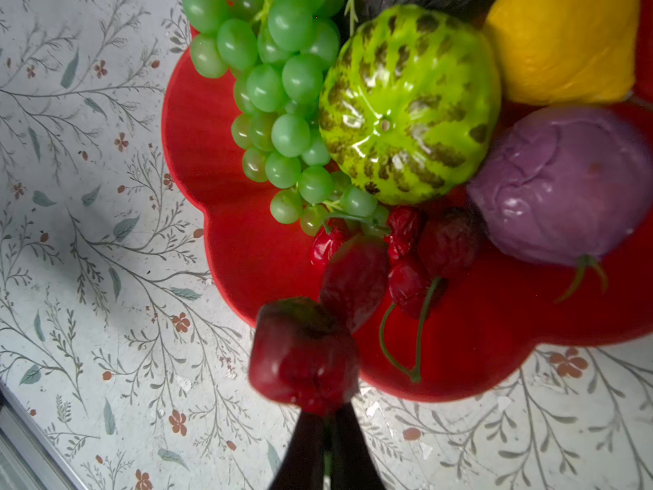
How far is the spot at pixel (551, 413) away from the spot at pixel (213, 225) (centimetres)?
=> 20.5 centimetres.
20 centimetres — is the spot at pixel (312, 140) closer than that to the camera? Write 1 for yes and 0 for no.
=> 1
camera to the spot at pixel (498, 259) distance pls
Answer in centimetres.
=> 13.6 centimetres.
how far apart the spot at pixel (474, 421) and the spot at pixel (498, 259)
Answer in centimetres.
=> 9.2 centimetres.
